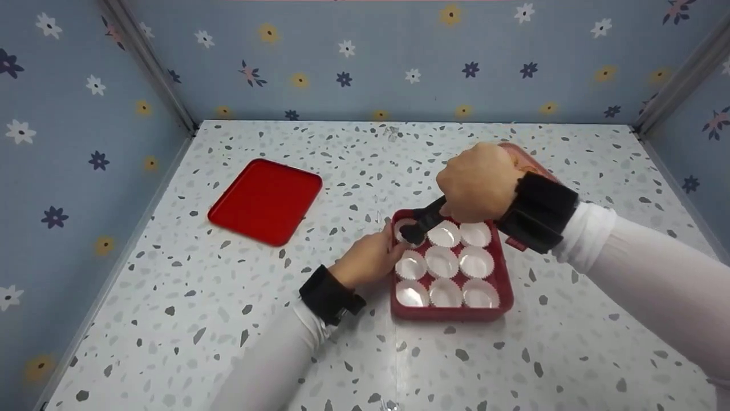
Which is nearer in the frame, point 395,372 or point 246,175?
point 395,372

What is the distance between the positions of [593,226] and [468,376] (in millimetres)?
302

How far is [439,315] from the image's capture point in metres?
0.486

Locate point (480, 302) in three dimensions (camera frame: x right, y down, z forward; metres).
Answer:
(0.172, 0.149, 0.481)

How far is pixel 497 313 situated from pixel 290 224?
0.409 metres

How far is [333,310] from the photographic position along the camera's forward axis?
411 millimetres

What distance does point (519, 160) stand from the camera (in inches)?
26.91

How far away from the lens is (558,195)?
0.931ft

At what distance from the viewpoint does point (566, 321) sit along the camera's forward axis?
48.8cm

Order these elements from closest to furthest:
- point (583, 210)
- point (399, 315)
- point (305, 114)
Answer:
1. point (583, 210)
2. point (399, 315)
3. point (305, 114)

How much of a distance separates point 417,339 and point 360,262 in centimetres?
16.5

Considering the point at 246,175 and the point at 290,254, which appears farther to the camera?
the point at 246,175

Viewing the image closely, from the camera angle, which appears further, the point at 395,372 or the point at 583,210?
the point at 395,372

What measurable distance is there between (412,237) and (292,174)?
32.7 cm

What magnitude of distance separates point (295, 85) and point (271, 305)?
0.521m

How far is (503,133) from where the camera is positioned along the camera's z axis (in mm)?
749

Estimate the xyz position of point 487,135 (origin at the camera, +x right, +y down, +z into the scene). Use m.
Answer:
(0.285, -0.183, 0.747)

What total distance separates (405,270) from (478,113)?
482 mm

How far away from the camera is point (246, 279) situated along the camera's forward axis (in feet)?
1.779

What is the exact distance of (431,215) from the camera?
0.463 metres

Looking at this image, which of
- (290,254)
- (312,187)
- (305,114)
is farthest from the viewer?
(305,114)

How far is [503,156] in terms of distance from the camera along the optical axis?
0.331 m

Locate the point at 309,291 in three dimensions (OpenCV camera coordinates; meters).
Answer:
(-0.087, 0.112, 0.412)
